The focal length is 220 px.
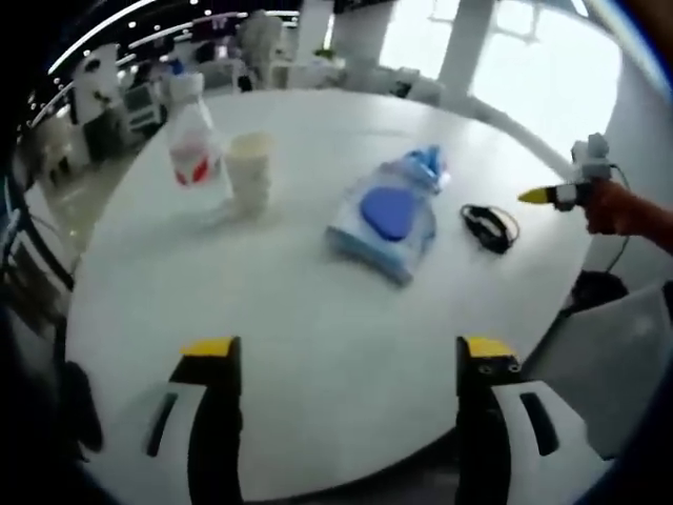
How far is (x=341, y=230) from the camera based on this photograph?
0.230 metres

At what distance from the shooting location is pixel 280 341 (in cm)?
16.8

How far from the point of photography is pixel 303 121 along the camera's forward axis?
0.503 metres

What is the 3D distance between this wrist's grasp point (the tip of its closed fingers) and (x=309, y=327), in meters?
0.066

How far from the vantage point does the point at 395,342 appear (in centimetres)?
18.4

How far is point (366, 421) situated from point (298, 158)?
1.262 feet

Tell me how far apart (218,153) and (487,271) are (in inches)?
14.04

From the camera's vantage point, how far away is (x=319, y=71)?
2.262m

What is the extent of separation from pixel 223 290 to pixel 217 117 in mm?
574

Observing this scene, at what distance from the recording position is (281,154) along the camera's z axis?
368mm

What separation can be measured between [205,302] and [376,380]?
0.167 meters

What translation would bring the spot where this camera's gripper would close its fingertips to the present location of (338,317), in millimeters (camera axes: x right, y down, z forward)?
(-4, 11, 68)

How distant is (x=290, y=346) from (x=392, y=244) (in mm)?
156

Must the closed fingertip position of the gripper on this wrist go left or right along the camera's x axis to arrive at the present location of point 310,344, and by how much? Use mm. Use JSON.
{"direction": "left", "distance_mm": 26}

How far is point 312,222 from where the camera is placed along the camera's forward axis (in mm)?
265

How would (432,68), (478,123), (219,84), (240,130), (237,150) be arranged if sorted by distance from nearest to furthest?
(237,150) → (240,130) → (478,123) → (219,84) → (432,68)

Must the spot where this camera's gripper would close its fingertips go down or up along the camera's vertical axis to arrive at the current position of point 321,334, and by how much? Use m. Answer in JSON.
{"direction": "down", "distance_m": 0.023}

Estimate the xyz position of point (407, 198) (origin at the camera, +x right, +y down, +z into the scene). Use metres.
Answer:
(0.090, -0.073, 0.313)

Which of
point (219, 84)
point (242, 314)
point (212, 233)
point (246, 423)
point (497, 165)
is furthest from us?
point (219, 84)

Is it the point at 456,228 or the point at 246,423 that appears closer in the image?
the point at 246,423

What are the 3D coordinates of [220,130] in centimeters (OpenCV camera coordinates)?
(-29.9, -27.9, 41.8)

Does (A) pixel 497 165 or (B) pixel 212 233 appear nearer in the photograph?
(B) pixel 212 233

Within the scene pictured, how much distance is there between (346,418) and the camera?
0.442ft

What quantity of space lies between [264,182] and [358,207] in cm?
11.9

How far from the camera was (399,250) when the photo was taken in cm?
25.0

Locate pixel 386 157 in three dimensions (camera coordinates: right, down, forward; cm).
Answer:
(8.4, -18.6, 42.6)

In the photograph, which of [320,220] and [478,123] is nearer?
[320,220]
